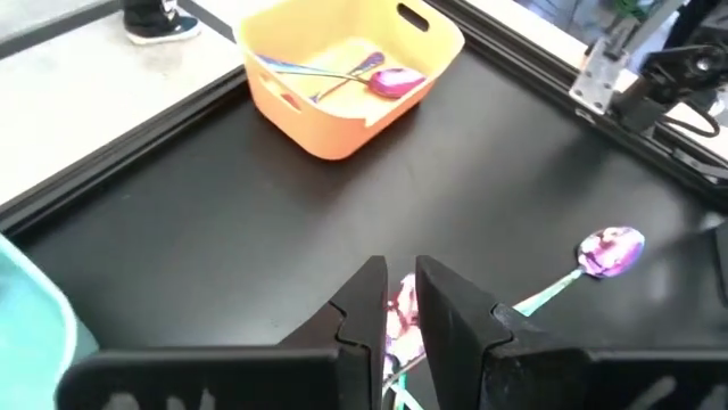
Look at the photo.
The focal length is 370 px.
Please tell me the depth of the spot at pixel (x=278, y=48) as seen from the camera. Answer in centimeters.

36.1 cm

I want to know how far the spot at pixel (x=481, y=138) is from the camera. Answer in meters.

0.421 m

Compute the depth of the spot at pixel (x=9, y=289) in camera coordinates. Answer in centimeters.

23.6 cm

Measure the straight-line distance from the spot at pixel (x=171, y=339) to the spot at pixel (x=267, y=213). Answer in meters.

0.118 m

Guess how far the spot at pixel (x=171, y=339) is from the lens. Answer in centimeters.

25.2 cm

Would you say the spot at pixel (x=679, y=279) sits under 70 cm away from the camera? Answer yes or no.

yes

